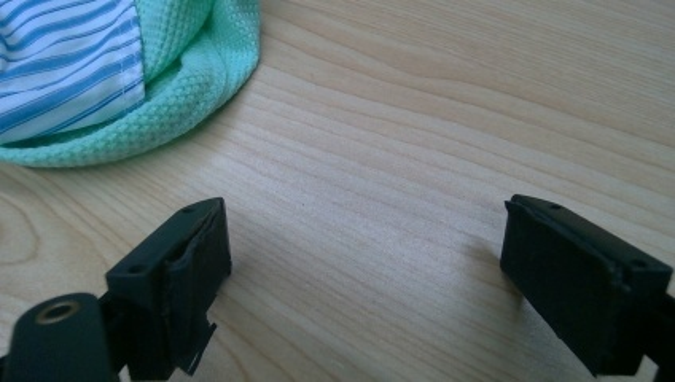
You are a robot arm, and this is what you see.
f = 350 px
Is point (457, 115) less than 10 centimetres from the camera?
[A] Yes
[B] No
B
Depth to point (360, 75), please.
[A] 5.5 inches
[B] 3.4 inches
A
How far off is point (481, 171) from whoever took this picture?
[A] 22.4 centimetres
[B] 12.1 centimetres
B
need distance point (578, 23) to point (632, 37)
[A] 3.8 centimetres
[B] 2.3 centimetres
B
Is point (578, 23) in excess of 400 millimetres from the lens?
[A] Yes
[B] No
B
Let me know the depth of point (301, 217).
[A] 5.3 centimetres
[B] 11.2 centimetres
B
